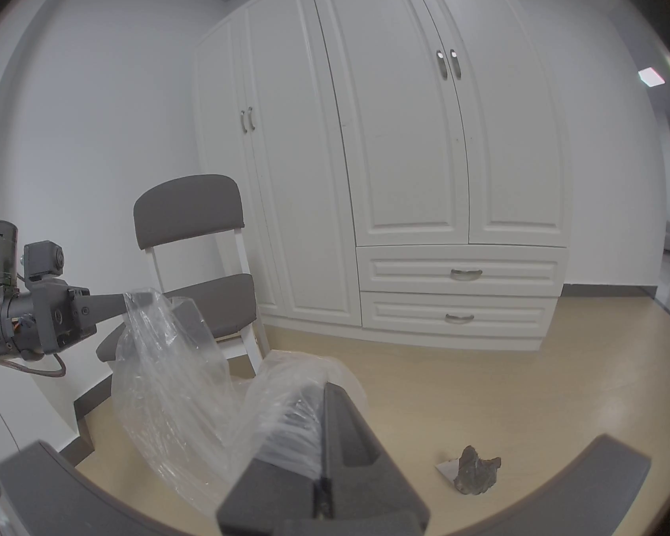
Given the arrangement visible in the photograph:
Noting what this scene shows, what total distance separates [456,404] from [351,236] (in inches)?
26.95

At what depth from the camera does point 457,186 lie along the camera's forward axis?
1.932 feet

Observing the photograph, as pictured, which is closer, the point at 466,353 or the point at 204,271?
the point at 466,353

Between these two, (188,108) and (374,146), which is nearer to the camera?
(374,146)

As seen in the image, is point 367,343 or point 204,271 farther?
point 204,271

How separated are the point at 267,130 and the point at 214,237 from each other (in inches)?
31.71

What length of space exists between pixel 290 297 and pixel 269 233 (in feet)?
1.056

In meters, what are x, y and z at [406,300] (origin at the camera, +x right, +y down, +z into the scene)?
(0.278, 0.123, 0.774)

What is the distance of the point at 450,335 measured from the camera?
75.7 cm

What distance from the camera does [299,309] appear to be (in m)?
0.991

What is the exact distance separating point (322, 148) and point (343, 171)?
0.117 metres

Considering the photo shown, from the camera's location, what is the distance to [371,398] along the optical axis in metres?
0.609

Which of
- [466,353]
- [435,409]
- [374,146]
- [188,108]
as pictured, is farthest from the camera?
[188,108]

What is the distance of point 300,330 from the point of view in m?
1.049

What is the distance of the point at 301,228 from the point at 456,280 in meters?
0.625

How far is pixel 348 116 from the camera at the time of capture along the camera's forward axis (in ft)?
2.053

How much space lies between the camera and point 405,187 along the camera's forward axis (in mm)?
649

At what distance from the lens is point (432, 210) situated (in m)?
0.642

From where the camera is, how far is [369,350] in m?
0.856

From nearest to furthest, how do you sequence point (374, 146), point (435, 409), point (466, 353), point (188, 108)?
point (435, 409)
point (374, 146)
point (466, 353)
point (188, 108)

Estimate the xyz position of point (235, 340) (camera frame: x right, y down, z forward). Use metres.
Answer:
(-0.203, 0.147, 0.374)

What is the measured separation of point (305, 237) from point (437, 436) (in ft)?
2.721

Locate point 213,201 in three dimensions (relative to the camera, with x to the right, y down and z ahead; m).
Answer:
(-0.396, -0.224, 0.595)
